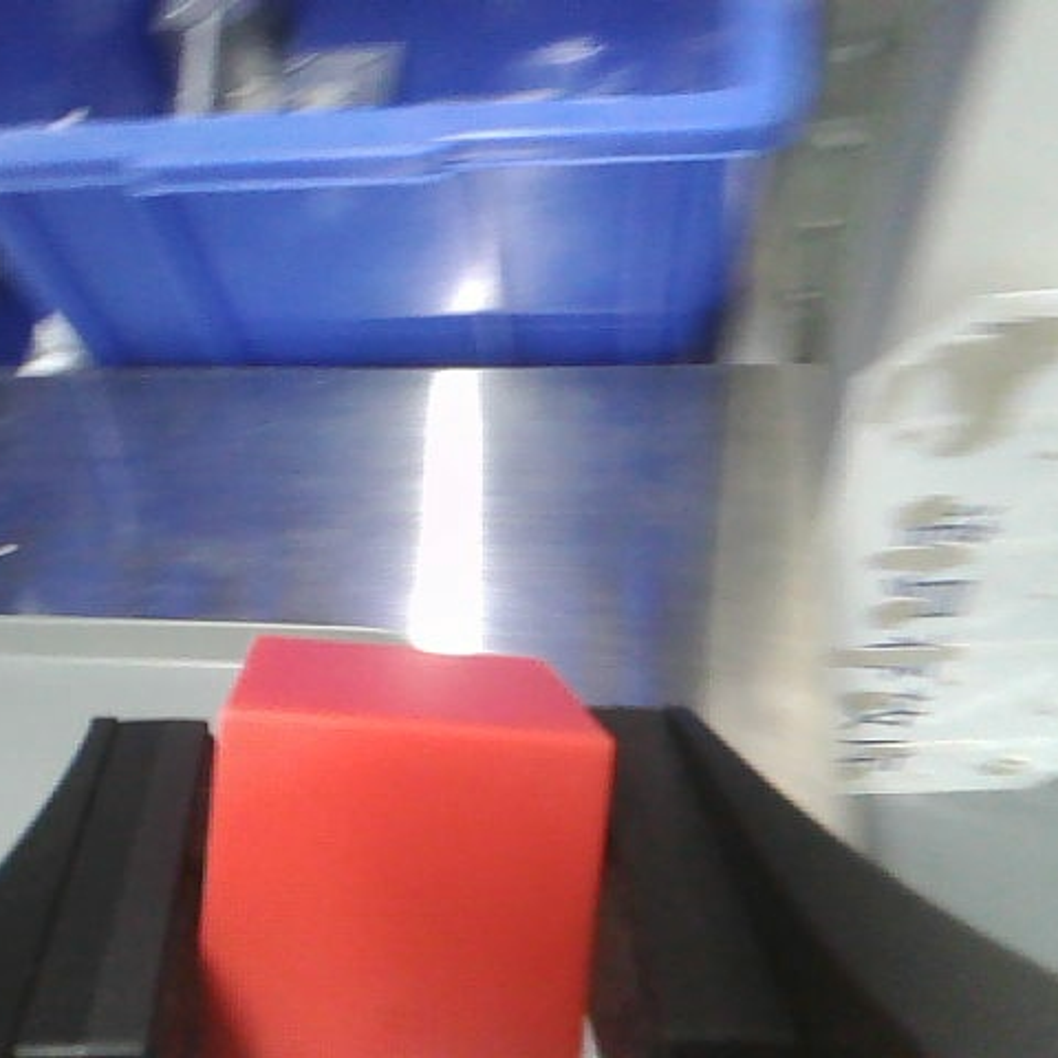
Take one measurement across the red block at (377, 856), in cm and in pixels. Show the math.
True span ≈ 3.4 cm
Opposite edges: (208, 843), (603, 874)
Span in the image = √((603 - 208)² + (874 - 843)²) = 396 px
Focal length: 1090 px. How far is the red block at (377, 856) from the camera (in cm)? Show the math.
Distance = focal length × true span / span in the image = 1090 × 3.4 / 396 = 9.4 cm
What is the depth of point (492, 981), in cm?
9.1
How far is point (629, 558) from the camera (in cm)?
42.9
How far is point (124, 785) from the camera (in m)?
0.100
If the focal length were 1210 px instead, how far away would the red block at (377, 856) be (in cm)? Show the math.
Distance = focal length × true span / span in the image = 1210 × 3.4 / 396 = 10.4 cm
